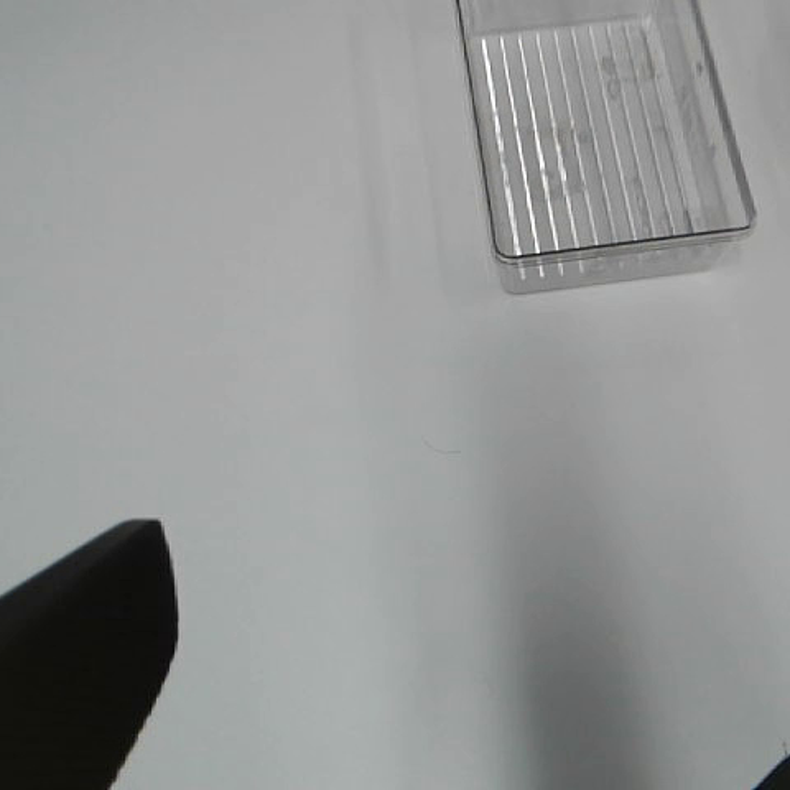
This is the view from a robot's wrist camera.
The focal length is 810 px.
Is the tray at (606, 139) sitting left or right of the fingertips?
right
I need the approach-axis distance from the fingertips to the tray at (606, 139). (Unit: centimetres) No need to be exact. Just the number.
39
